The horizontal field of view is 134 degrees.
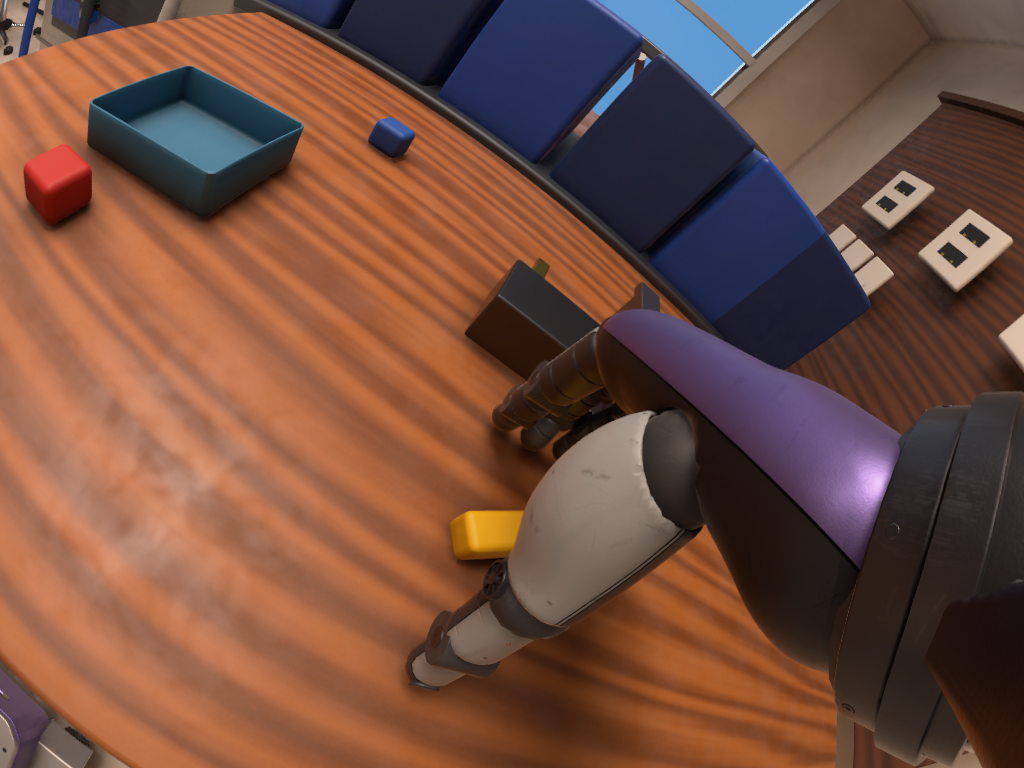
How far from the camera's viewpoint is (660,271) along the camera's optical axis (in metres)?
0.822

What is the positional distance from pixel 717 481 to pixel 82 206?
452 millimetres

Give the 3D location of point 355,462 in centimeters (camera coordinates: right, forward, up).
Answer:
(-10.5, 27.9, -5.3)

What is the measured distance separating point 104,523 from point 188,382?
0.107m

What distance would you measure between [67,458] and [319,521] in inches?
6.55

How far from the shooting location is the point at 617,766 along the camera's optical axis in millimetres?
246

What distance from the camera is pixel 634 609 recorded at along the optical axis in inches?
13.74

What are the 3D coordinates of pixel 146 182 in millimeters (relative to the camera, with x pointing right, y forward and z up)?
(-324, 264, 179)

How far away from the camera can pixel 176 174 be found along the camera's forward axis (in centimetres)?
25.9

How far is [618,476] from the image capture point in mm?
124

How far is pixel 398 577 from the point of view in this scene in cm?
25.3

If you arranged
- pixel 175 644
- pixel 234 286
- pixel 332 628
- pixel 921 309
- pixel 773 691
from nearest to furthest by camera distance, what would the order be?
pixel 175 644, pixel 332 628, pixel 234 286, pixel 773 691, pixel 921 309

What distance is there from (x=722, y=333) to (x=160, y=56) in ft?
3.726

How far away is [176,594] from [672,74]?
876mm

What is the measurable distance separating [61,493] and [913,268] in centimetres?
205.8

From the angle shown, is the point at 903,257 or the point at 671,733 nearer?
the point at 671,733

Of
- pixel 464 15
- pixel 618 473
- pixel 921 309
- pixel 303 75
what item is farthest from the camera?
pixel 921 309

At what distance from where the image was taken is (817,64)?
219.3 centimetres

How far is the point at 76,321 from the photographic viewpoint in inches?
7.43

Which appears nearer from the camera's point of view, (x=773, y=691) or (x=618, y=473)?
(x=618, y=473)

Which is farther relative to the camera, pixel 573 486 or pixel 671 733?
pixel 671 733

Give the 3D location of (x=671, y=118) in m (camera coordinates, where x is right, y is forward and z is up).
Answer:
(0.275, 0.627, 0.458)

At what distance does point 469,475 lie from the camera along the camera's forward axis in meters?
0.330
